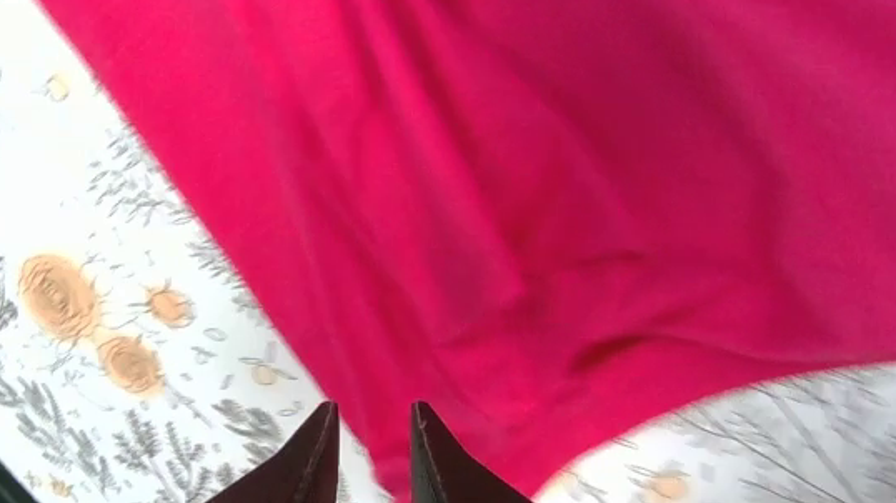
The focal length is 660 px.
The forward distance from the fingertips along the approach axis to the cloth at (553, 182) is 3 inches.
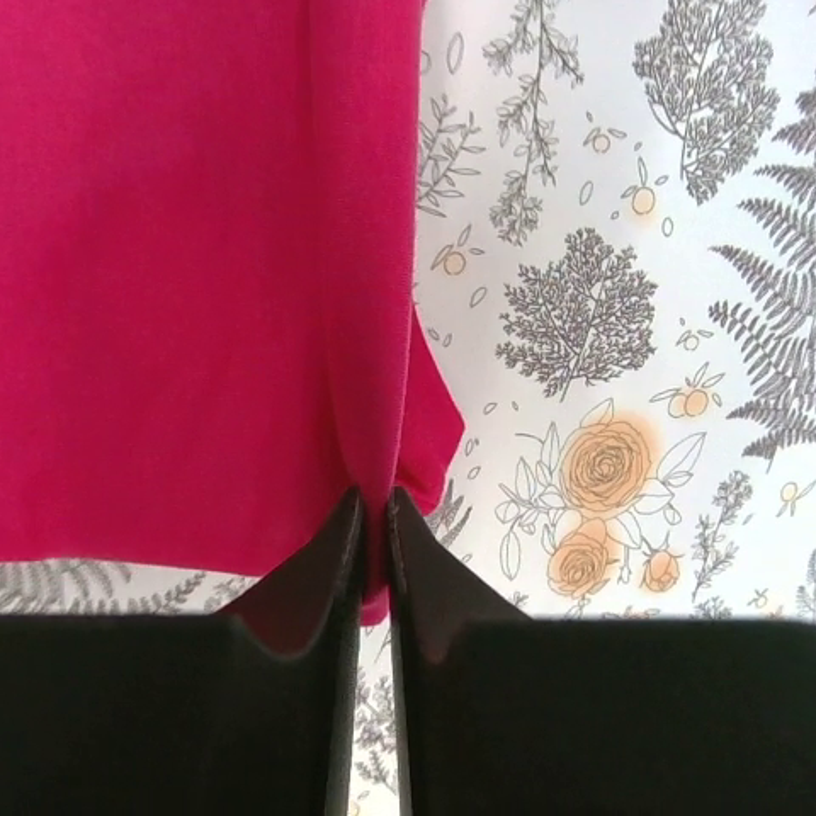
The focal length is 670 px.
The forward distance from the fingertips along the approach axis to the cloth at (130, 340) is 2 inches.
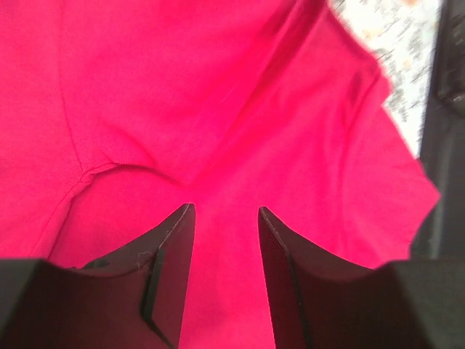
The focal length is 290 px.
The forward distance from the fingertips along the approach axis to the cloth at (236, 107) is 4 inches.
